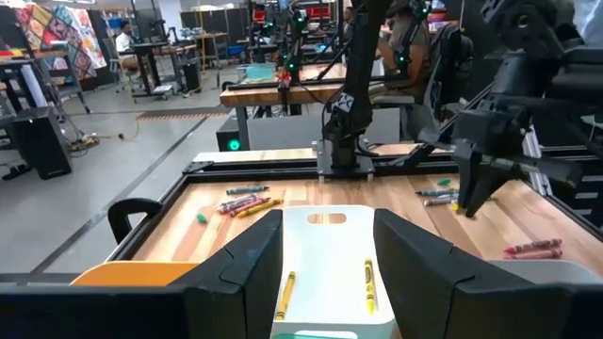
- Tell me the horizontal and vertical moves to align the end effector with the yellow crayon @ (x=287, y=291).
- left 3.2 centimetres, then down 23.1 centimetres
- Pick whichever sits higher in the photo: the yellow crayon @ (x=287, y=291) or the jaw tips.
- the jaw tips
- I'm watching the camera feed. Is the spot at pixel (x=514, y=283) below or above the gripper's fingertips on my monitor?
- below
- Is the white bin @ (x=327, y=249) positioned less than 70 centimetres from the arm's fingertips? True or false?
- true
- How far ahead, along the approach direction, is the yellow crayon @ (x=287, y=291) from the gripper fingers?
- approx. 22.9 centimetres
